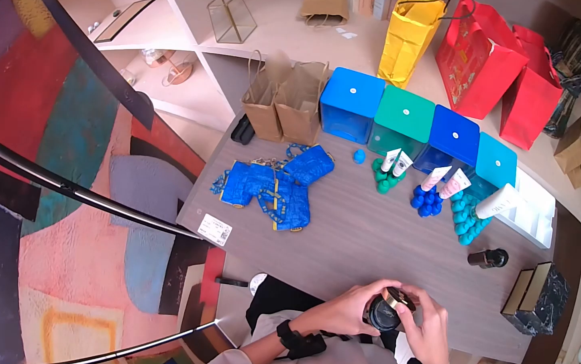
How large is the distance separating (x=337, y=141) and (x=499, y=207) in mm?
399

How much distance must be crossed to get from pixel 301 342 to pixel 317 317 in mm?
70

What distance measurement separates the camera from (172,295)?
74.0 centimetres

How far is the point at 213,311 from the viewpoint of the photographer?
42.08 inches

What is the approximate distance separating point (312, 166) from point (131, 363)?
29.52 inches

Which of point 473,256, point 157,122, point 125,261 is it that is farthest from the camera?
point 157,122

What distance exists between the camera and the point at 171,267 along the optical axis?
2.430ft

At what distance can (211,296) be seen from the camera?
105.6 cm

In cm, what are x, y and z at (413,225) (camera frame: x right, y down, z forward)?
(27.4, 9.2, 49.4)

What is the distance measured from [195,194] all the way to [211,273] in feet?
1.980

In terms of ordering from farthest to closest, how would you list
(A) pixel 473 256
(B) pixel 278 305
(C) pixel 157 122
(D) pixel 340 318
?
(C) pixel 157 122 → (B) pixel 278 305 → (A) pixel 473 256 → (D) pixel 340 318

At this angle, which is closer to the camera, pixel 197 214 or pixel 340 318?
pixel 340 318

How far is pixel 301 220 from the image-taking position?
1.675ft

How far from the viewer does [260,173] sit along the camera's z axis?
55.1 centimetres

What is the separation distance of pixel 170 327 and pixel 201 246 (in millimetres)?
357

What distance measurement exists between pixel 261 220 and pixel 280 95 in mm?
274

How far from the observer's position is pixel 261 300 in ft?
2.213

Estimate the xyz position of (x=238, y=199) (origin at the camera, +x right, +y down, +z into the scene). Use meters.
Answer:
(-0.117, 0.039, 0.546)

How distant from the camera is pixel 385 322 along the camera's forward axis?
360 mm

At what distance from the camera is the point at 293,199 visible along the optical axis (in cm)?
52.0

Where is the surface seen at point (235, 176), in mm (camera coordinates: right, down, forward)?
(-127, -14, 568)

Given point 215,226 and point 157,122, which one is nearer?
point 215,226

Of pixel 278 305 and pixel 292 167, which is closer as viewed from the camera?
pixel 292 167
